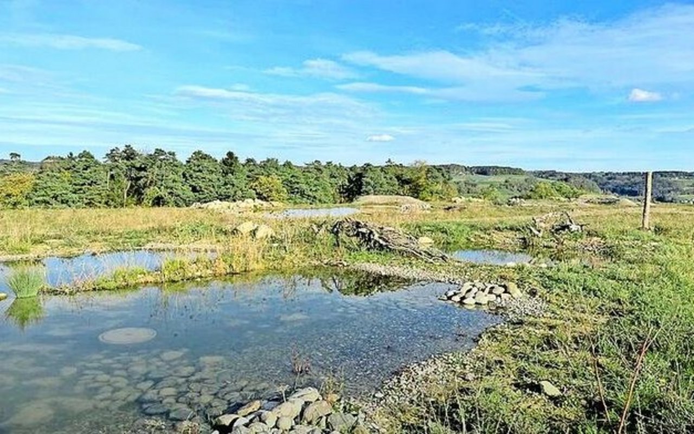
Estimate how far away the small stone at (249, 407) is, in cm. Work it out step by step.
Endpoints: (236, 413), (262, 402)
Physical size: about 32.6 cm
Apparent size = sqrt((262 - 236)^2 + (413 - 402)^2) = 28 px
Focal length: about 510 px
Distance from the camera = focal length * physical size / apparent size = 510 * 32.6 / 28 = 593.8 cm
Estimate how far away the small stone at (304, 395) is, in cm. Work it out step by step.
Endpoints: (288, 397), (321, 397)
Physical size: about 40.0 cm
Apparent size = 321 - 288 = 33 px
Distance from the camera = focal length * physical size / apparent size = 510 * 40.0 / 33 = 618.2 cm
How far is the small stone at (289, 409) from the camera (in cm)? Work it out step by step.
Endpoints: (273, 408), (301, 411)
Physical size: about 31.8 cm
Apparent size = sqrt((301 - 273)^2 + (411 - 408)^2) = 28 px
Distance from the camera = focal length * physical size / apparent size = 510 * 31.8 / 28 = 579.2 cm
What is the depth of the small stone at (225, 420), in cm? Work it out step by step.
Endpoints: (216, 418), (239, 417)
Physical size: about 25.4 cm
Apparent size = sqrt((239 - 216)^2 + (418 - 417)^2) = 23 px
Distance from the camera = focal length * physical size / apparent size = 510 * 25.4 / 23 = 563.2 cm
